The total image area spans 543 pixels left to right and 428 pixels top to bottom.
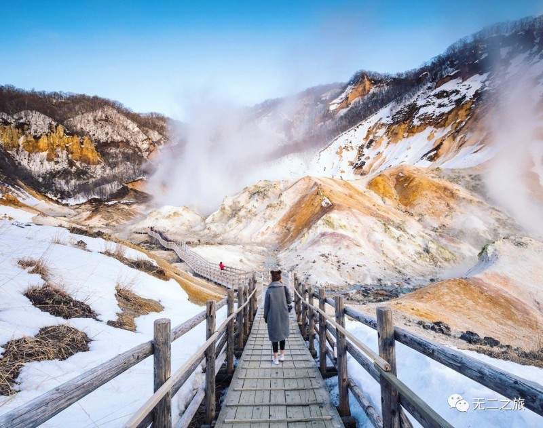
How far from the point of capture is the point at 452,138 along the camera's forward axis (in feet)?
196

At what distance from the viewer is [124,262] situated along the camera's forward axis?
10664 millimetres

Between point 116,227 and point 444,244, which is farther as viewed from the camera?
point 116,227

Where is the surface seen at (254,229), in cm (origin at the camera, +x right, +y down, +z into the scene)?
(-283, 255, 4544)

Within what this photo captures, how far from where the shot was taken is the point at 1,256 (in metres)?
6.16

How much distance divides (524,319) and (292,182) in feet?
144

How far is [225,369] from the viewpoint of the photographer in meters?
5.46

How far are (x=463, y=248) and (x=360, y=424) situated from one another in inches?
1445

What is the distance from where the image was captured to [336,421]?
3.64 metres

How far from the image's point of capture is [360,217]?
33.8 meters

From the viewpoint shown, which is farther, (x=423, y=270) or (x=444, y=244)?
(x=444, y=244)

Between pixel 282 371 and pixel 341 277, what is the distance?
62.2 ft

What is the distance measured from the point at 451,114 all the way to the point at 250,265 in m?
65.0

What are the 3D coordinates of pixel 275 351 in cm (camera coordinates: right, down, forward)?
(8, 288, 582)

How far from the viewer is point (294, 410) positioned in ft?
13.1

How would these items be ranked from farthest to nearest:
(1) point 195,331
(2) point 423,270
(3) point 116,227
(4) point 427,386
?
(3) point 116,227, (2) point 423,270, (1) point 195,331, (4) point 427,386

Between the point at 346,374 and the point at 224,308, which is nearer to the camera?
the point at 346,374

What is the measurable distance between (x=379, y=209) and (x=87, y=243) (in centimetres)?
3680

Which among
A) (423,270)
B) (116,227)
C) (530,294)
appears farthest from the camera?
(116,227)

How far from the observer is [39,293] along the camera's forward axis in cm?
523

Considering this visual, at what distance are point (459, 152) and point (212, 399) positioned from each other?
66162 mm

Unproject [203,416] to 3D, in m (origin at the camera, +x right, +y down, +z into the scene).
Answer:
(-0.99, 2.96, 4.07)

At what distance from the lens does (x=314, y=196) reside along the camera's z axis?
42719 millimetres
